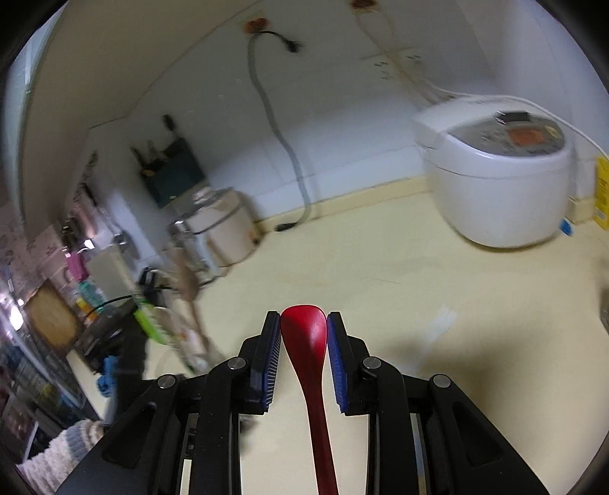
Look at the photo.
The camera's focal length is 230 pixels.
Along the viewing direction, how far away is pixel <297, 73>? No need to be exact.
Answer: 45 cm from the camera.
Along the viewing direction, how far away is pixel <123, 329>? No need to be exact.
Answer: 46 cm from the camera.
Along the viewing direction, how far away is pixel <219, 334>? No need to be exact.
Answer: 41 cm from the camera.
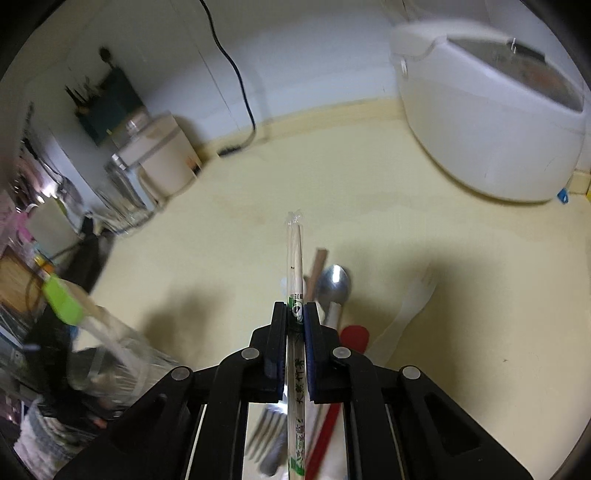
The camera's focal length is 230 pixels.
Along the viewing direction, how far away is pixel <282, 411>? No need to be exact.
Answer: 15 cm from the camera.
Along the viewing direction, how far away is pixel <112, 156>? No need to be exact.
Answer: 44 cm from the camera.
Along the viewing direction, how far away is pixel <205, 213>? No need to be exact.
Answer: 39 cm from the camera.
